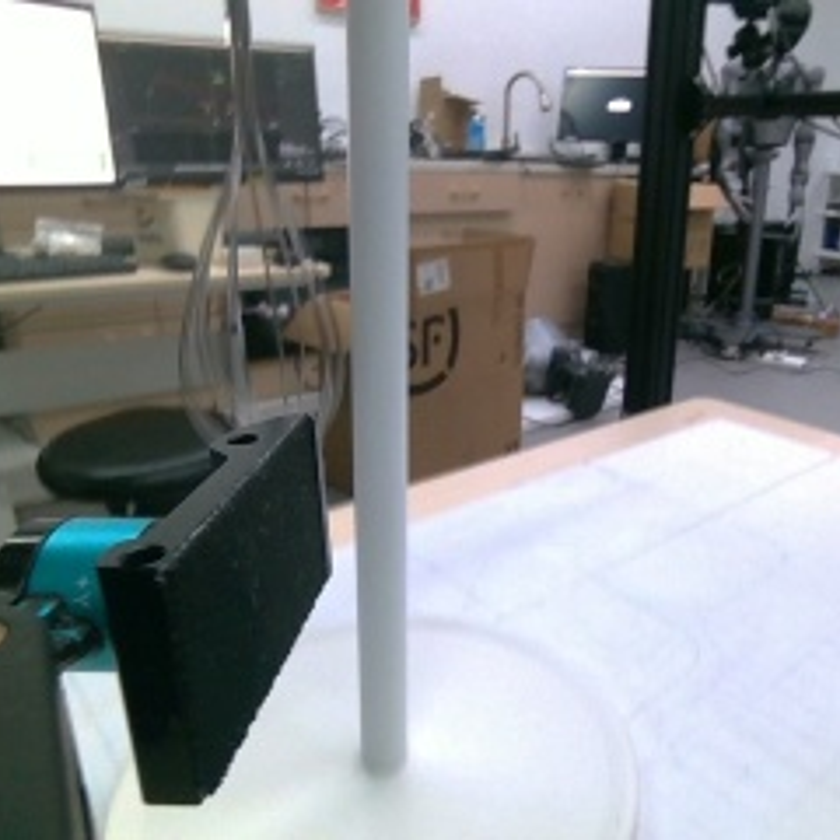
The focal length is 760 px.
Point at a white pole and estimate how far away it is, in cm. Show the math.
Pixel: (386, 393)
Edge pixels: (351, 388), (407, 388)
Size in pixels = 407 - 351 = 56 px
Physical size: about 1.9 cm
Depth = focal length * physical size / size in pixels = 760 * 1.9 / 56 = 25.8 cm
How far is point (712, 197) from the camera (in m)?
3.312
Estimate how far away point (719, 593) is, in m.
0.458
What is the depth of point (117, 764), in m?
0.315
